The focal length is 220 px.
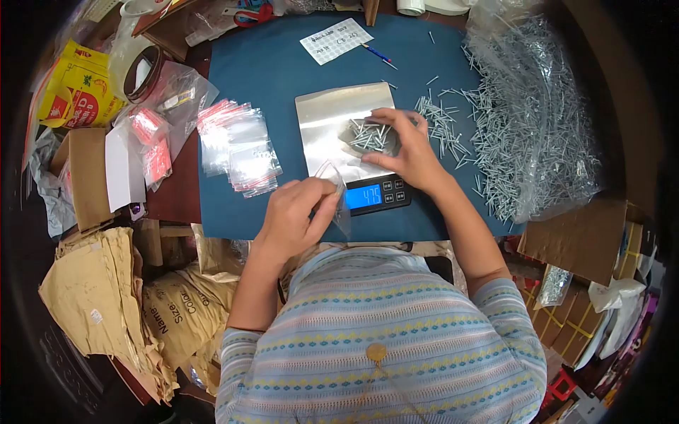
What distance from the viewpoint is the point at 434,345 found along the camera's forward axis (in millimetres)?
164

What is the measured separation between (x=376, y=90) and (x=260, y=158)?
0.230m

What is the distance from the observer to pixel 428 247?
42.6cm

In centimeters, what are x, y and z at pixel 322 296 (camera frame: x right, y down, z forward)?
(-1.8, 9.2, 22.0)

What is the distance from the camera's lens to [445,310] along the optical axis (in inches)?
7.48

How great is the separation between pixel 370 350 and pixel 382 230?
24.1 centimetres

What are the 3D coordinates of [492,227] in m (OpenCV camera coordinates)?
(0.332, 0.036, 0.387)

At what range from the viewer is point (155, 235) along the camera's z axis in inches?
20.04

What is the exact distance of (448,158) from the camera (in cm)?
36.1

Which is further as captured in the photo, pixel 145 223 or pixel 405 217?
pixel 145 223

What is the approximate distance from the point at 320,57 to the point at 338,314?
420 millimetres

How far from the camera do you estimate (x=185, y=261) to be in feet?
2.794

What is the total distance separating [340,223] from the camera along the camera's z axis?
289 millimetres

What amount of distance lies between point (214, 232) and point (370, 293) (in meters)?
0.567

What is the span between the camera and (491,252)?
0.917ft

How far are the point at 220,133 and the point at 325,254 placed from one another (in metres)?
0.301

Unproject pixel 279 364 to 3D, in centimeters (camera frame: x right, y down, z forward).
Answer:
(-5.8, 14.9, 16.7)

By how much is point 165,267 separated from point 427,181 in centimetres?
103.9

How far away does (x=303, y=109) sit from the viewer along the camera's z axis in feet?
1.056
